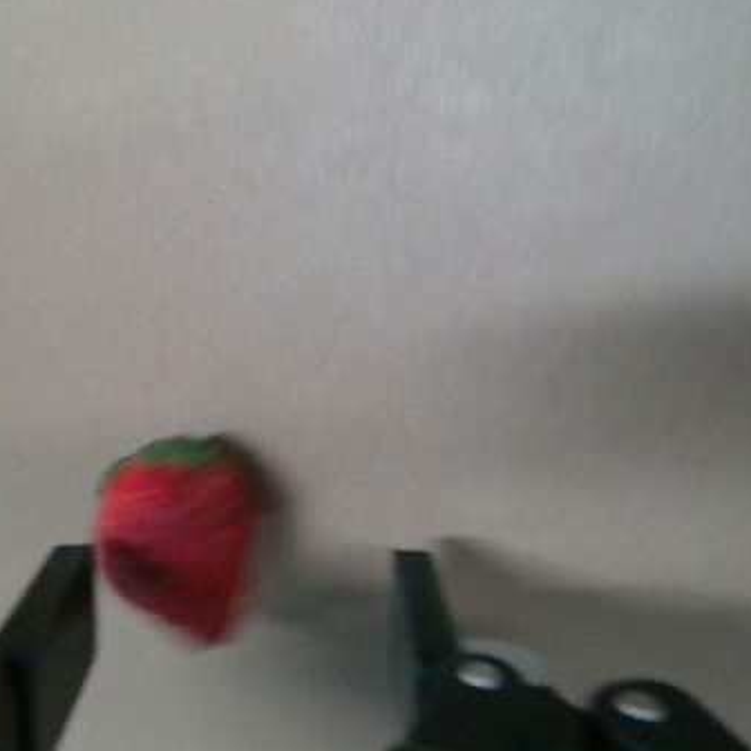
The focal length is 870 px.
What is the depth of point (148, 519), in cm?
16.2
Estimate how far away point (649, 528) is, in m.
0.147
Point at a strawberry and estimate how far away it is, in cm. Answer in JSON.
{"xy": [179, 504], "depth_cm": 16.3}
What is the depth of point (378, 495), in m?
0.170
